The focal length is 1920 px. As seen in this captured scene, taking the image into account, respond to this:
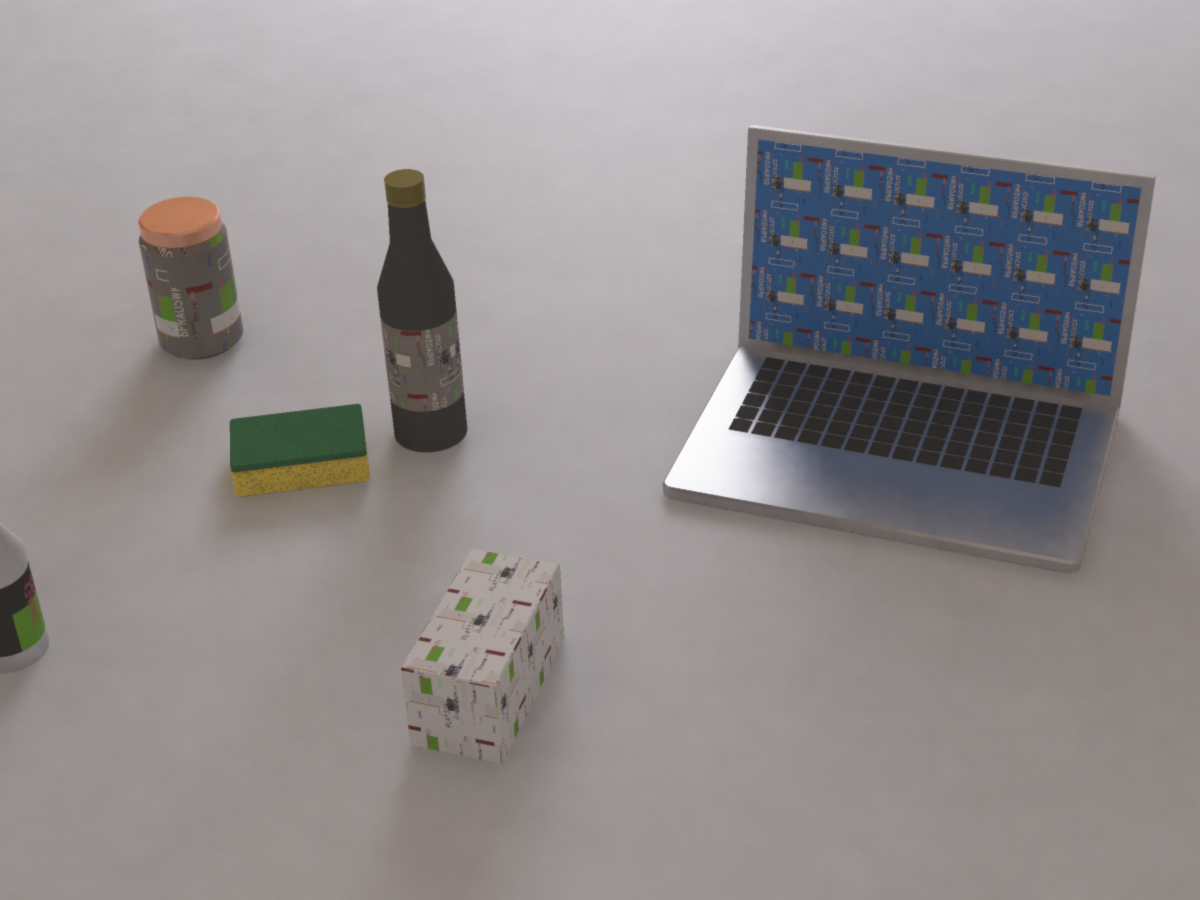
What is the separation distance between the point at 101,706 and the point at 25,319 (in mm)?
547

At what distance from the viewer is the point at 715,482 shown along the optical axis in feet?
4.843

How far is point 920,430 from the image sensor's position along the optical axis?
1.521 metres

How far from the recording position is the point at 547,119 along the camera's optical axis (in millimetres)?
2036

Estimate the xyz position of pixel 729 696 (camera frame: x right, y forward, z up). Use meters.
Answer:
(0.088, 1.297, -0.167)

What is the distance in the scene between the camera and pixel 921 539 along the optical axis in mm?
1417

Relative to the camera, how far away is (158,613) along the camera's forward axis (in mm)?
1390

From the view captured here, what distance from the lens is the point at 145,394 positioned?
162.8 centimetres

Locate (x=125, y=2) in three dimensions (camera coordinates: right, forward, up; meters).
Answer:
(-0.581, 2.346, 0.548)

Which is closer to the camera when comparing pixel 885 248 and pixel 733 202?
pixel 885 248

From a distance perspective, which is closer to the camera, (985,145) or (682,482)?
(682,482)

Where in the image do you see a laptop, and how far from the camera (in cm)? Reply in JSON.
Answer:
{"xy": [924, 346], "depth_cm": 157.4}

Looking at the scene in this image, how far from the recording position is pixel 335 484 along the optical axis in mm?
1509

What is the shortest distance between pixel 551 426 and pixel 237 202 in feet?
1.707

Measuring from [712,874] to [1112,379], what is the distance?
589 mm

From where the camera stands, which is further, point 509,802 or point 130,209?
point 130,209

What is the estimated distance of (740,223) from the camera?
1.835m

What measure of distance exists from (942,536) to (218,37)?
1220 mm

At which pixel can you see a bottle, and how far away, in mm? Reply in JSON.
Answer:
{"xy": [419, 325], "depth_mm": 1474}
